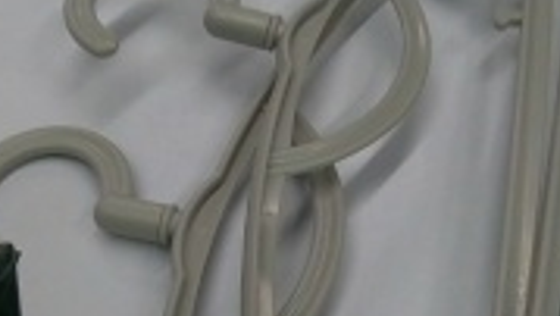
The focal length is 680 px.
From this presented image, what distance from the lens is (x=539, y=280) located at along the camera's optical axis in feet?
0.636

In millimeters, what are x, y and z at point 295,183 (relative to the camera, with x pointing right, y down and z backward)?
(5, 9, -239)

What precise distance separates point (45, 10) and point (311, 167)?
148 millimetres

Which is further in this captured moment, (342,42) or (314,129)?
(342,42)

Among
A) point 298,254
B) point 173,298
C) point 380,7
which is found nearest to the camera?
point 173,298

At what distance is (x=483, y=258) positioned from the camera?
0.738 ft

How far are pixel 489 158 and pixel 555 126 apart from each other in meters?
0.024

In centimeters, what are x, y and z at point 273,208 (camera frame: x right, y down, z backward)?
(-0.2, 1.5, -20.5)

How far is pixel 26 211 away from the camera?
22.8 cm

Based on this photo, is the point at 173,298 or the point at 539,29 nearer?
the point at 173,298

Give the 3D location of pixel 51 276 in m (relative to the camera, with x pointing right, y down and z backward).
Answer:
(-0.075, 0.039, -0.213)

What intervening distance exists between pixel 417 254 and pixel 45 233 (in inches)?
4.90

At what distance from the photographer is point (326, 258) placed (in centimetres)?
21.1

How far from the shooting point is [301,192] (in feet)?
0.775

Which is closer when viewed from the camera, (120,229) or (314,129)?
(120,229)

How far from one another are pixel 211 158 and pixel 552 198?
4.44 inches

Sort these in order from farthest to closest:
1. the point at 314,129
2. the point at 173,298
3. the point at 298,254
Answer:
1. the point at 314,129
2. the point at 298,254
3. the point at 173,298

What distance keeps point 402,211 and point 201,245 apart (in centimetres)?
7.0

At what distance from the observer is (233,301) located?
0.211 meters

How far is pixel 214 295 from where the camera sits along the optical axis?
21.1 centimetres

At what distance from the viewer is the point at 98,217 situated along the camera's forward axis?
0.718 ft

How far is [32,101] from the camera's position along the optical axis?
0.259 m

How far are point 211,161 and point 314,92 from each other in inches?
1.98
